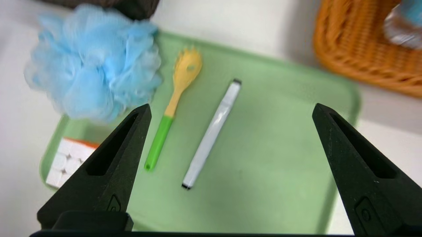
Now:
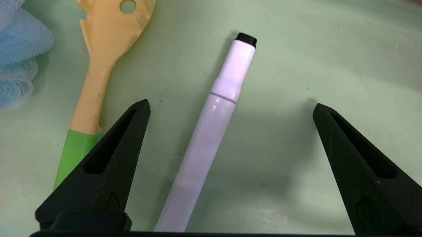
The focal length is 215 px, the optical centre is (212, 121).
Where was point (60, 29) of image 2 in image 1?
[164, 79]
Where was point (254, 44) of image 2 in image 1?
[240, 84]
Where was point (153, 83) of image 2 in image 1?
[197, 99]
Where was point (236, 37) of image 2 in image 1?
[232, 82]
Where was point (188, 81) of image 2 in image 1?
[211, 99]
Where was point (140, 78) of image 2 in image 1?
[192, 98]
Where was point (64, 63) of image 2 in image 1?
[164, 91]
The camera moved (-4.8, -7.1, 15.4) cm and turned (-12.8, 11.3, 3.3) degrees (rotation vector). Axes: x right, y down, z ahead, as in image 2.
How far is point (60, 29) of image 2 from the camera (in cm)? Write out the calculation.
Match in image 1: (164, 79)
Lens distortion: small
Corrected for the turn = (164, 79) rotated by (12.8, -11.3, -3.3) degrees = (107, 25)
Disparity in x = 107 − 60 = 47 px
Pixels from centre = 107 − 212 = -105 px
Depth = (focal length × move right − pixels from centre × move ahead) / disparity = (215 × (-4.8) − (-105) × 15.4) / 47 = (-1032 − (-1617)) / 47 = 585 / 47 = 12.4 cm
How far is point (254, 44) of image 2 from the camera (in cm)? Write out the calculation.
Match in image 1: (240, 84)
Lens distortion: small
Corrected for the turn = (240, 84) rotated by (12.8, -11.3, -3.3) degrees = (194, 31)
Disparity in x = 194 − 254 = -60 px
Pixels from centre = 194 − 212 = -18 px
Depth = (focal length × move right − pixels from centre × move ahead) / disparity = (215 × (-4.8) − (-18) × 15.4) / (-60) = (-1032 − (-277.2)) / (-60) = -754.8 / (-60) = 12.6 cm
